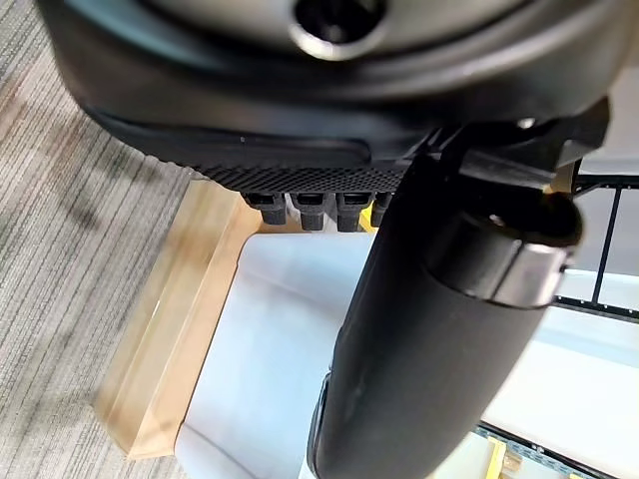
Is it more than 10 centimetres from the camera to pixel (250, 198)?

Yes.

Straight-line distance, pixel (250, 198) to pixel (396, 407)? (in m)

0.105 metres.

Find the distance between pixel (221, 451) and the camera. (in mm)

491 millimetres.

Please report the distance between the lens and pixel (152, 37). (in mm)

46 millimetres.

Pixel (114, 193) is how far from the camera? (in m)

0.544 metres.

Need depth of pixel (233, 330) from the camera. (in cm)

55.9 centimetres.

